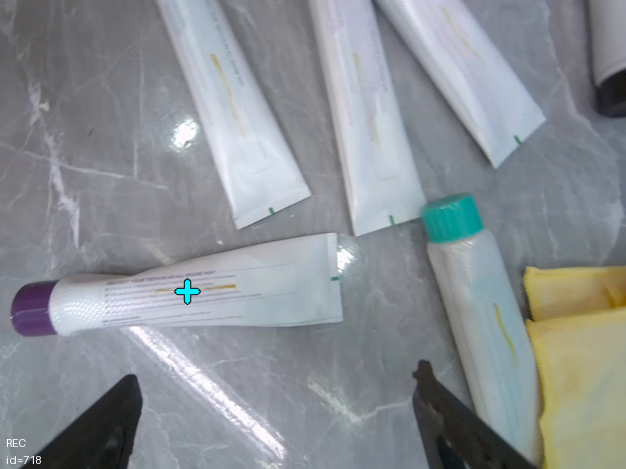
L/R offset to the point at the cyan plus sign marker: 5.3 cm to the left
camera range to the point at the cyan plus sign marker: 16.4 cm
